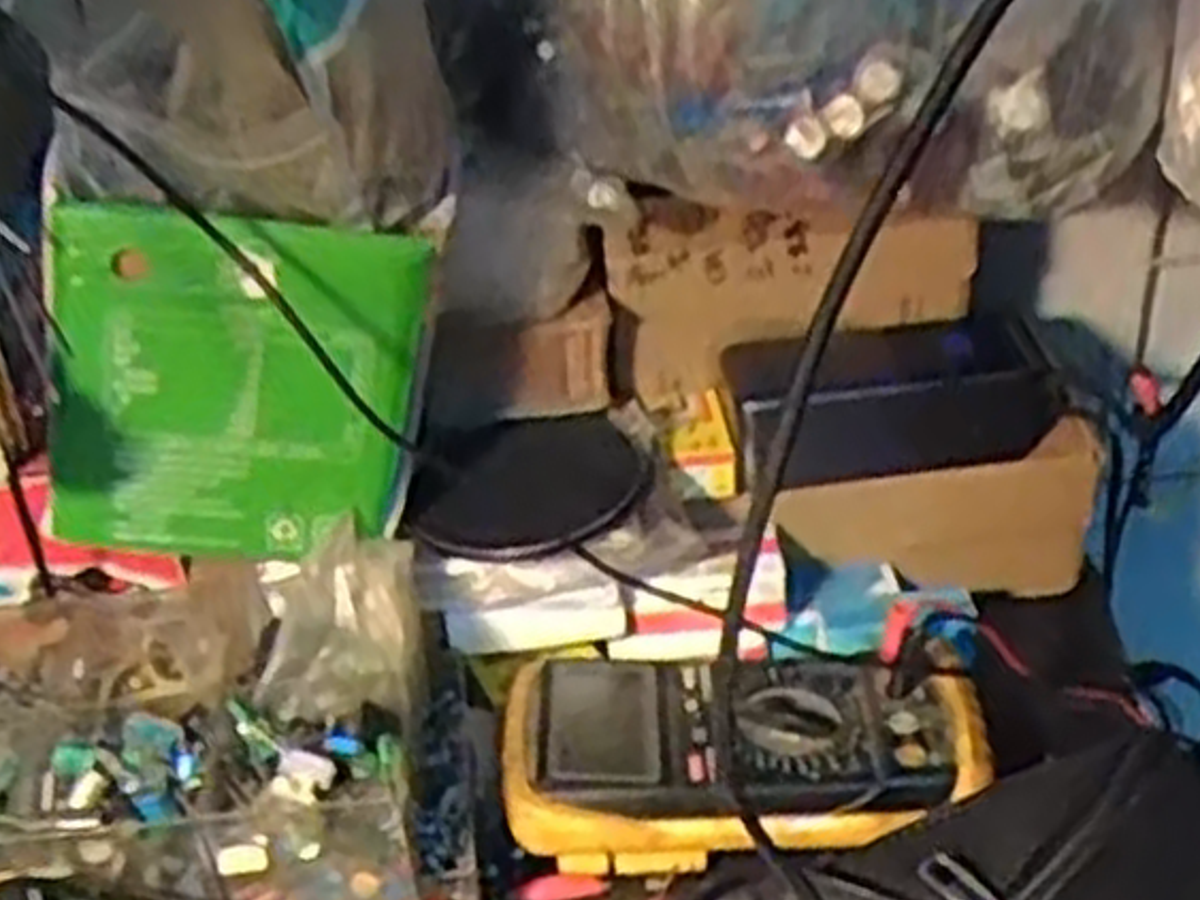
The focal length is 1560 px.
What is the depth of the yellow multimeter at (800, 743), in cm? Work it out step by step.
Opposite edges: (499, 764), (995, 764)
Actual span ~ 19.6 cm
Span in pixels = 995 - 499 = 496 px
Depth = focal length * actual span / span in pixels = 1560 * 19.6 / 496 = 61.6 cm
